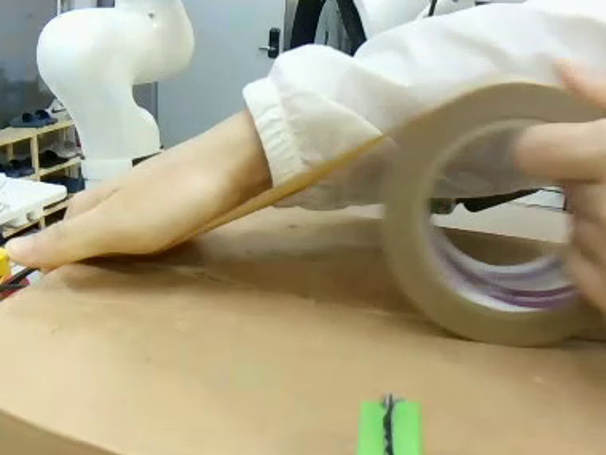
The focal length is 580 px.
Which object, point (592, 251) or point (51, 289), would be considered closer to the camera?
point (592, 251)

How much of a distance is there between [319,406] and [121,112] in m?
0.605

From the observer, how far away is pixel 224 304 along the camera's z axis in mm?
251

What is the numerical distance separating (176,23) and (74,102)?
0.179 m

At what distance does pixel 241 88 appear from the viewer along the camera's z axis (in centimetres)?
407.2

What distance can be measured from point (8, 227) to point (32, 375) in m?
0.888

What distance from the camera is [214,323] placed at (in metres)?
0.235

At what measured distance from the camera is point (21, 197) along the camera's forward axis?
104.1 cm

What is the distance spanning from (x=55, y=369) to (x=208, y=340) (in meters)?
0.062

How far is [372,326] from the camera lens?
0.235 m

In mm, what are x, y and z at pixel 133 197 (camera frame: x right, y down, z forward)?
(-84, -16, 272)

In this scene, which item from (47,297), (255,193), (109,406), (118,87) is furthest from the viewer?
(118,87)

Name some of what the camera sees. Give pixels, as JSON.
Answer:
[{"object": "brown tape roll", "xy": [485, 221]}]

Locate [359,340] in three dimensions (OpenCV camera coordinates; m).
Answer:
(0.022, 0.045, 0.224)

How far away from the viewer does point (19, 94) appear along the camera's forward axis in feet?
10.185

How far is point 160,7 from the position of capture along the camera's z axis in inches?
27.49

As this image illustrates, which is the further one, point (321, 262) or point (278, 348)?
point (321, 262)

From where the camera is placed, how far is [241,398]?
0.185 metres
